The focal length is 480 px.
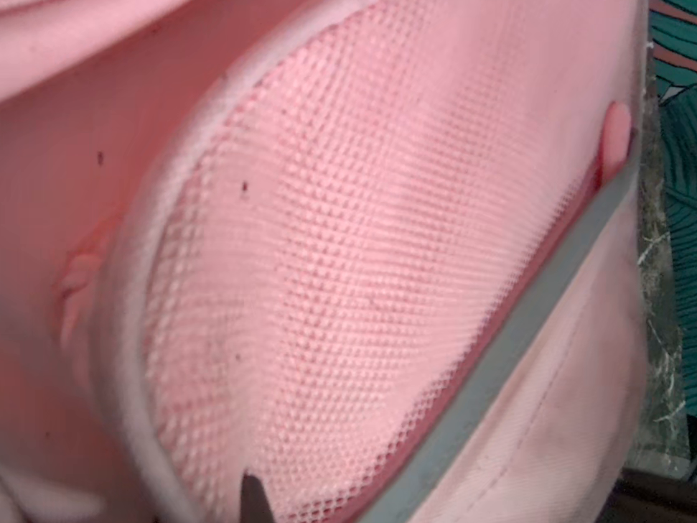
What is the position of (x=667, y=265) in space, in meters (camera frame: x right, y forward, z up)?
(0.302, 0.595, 0.000)

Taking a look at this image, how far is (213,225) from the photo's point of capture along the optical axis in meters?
0.074

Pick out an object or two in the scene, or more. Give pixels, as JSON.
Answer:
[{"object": "mesh side pocket", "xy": [358, 258]}]

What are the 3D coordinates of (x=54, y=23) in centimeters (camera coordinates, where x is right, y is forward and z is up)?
(-4.6, 6.6, 3.6)

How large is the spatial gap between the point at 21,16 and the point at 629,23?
0.625ft

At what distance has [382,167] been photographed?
101mm

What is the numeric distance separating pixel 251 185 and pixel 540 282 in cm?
10.5

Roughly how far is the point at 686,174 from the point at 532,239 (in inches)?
23.33

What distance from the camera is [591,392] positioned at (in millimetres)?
178

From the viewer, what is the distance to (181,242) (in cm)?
7.0

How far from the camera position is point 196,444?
0.074 metres

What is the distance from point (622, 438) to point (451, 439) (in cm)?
8.6

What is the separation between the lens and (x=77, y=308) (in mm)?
80

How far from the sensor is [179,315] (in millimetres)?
72

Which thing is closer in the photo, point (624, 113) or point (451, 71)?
point (451, 71)

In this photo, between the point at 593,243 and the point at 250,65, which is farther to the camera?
the point at 593,243

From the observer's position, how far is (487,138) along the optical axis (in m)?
0.130
